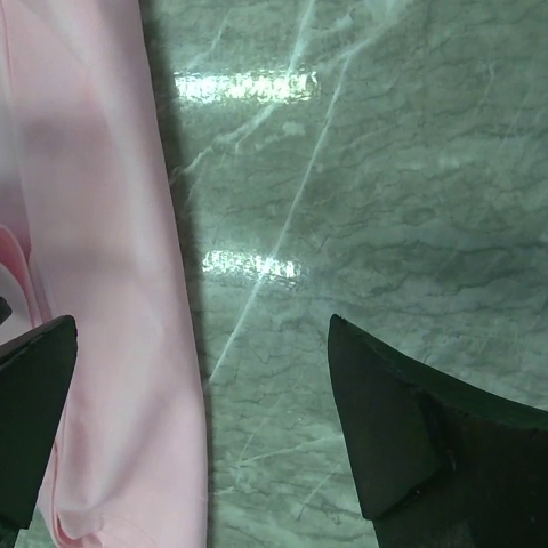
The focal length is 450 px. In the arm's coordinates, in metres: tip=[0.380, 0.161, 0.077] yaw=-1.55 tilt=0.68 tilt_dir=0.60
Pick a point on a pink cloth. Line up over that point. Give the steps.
Pink cloth: at (2, 117)
Going straight down, the gripper lands at: (261, 273)
Offset right in the image ≈ -0.139 m
Offset up in the image ≈ 0.069 m
Image right, in the arm's axes = (cos(yaw), sin(yaw)) = (cos(-1.55), sin(-1.55)) = (0.021, -1.000)
Image up, in the arm's axes = (-sin(yaw), cos(yaw)) = (1.000, 0.021)
Move = offset right × image right + offset up × image up = -0.139 × (0.021, -1.000) + 0.069 × (1.000, 0.021) = (0.066, 0.140) m
Goal = tip + move = (0.380, 0.161) + (0.066, 0.140) = (0.446, 0.301) m
Length of the move = √(0.066² + 0.140²) = 0.155 m
Lined up already (within 0.02 m)? 0.155 ≥ 0.02, so no
